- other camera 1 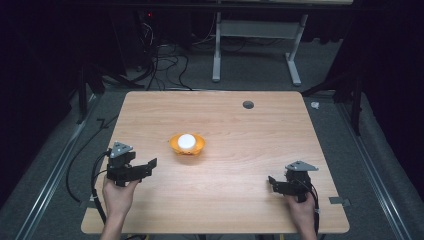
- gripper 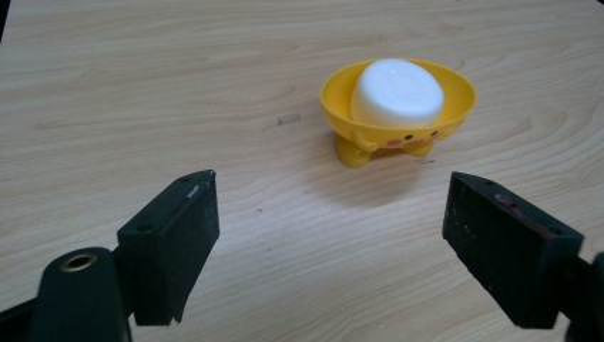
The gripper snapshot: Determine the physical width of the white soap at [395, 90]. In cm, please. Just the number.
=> 6.5
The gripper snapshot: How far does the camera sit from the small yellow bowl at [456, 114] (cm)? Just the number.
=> 23.6
